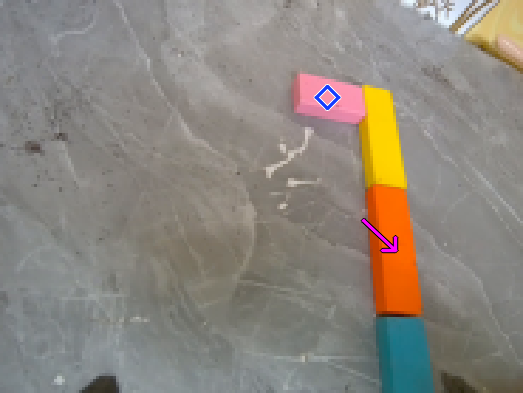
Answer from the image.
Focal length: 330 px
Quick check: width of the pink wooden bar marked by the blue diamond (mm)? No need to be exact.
32 millimetres
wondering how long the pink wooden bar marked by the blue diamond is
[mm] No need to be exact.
64 millimetres
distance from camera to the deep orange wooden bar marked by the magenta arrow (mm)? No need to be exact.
238 millimetres
